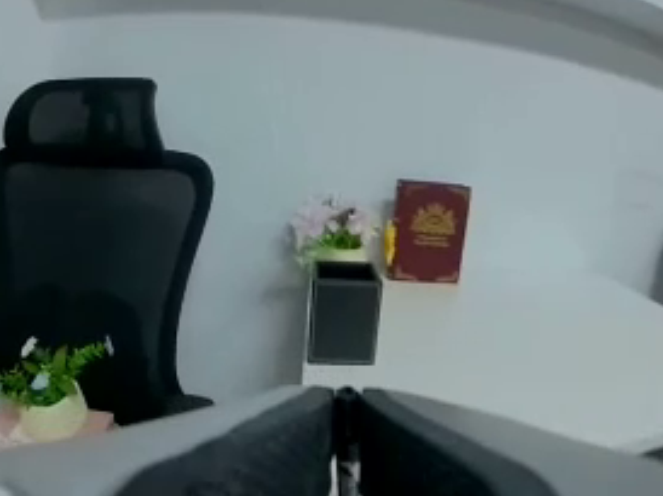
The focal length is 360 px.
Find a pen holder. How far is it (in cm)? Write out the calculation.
Pixel: (344, 310)
Opposite edges: (307, 311), (377, 315)
Size in the image = √((377 − 307)² + (315 − 311)²) = 70 px
Real size ≈ 8.6 cm
Depth = focal length × real size / size in the image = 360 × 8.6 / 70 = 44.2 cm
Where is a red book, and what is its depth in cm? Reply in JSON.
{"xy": [427, 233], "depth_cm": 78.0}
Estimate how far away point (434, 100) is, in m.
0.82
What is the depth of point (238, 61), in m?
0.77
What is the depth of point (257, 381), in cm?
89.2
